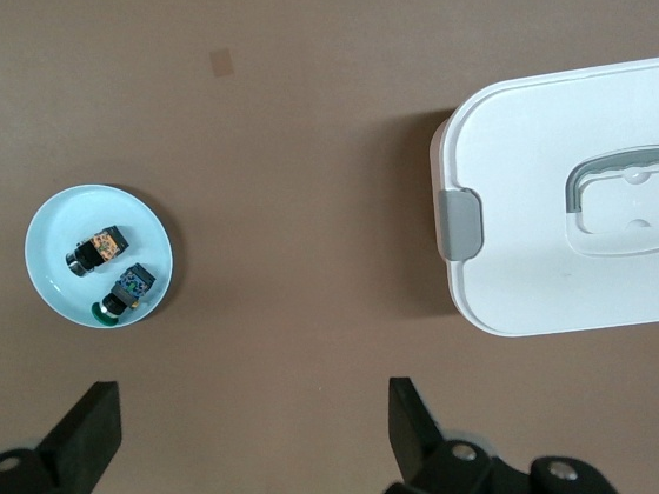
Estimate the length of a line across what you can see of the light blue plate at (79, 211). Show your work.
Real size ~ 18.0 cm
Edge pixels: (50, 305), (148, 207)
Size in the image = sqrt((148 - 50)**2 + (305 - 207)**2) = 139 px
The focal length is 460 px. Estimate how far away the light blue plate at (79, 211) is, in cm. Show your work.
Depth = focal length * real size / size in the image = 460 * 18.0 / 139 = 59.6 cm
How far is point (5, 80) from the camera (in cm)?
54.3
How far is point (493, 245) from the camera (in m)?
0.410
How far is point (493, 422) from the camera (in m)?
0.608
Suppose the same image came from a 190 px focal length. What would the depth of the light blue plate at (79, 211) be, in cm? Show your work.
Depth = focal length * real size / size in the image = 190 * 18.0 / 139 = 24.6 cm
